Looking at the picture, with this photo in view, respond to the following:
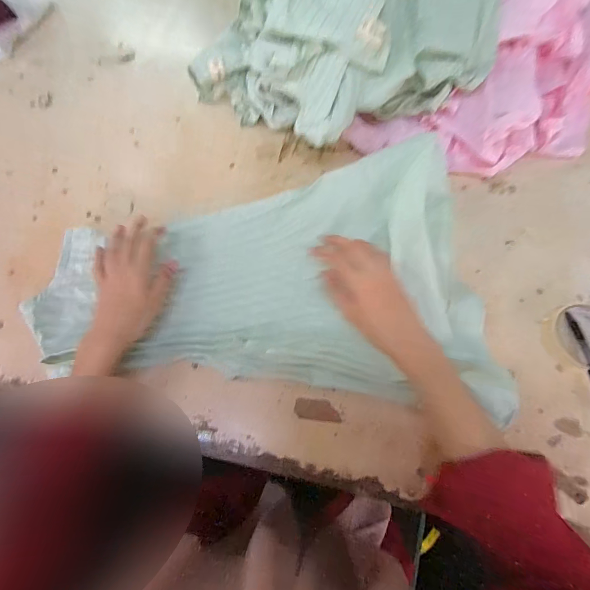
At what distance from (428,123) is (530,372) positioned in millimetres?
394

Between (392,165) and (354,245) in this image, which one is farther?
(392,165)

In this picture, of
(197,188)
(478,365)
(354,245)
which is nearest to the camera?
(354,245)

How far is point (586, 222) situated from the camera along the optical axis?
503 millimetres

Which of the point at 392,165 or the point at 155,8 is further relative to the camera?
the point at 155,8

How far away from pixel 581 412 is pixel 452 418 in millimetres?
203

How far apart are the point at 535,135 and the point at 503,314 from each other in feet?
1.00

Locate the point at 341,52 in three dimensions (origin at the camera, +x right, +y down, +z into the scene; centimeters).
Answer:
(6.0, -31.7, 43.2)

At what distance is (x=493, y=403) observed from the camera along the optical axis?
1.238 feet

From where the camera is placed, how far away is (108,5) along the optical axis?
26.13 inches

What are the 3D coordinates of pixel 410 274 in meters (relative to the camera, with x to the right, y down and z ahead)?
(0.138, -0.025, 0.398)

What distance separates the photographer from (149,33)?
0.64 meters

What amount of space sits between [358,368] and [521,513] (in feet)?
0.64

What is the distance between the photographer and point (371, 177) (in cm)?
41.5

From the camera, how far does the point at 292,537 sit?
40.5cm

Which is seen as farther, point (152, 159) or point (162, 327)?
point (152, 159)

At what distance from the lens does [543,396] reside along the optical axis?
413mm

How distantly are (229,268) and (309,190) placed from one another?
0.15 m

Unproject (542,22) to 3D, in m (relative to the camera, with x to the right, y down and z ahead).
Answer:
(0.378, -0.417, 0.513)

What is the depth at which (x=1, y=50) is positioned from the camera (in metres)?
0.58

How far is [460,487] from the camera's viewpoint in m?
0.33

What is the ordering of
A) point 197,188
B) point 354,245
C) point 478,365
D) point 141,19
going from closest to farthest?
1. point 354,245
2. point 478,365
3. point 197,188
4. point 141,19

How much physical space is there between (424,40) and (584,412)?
0.53 m
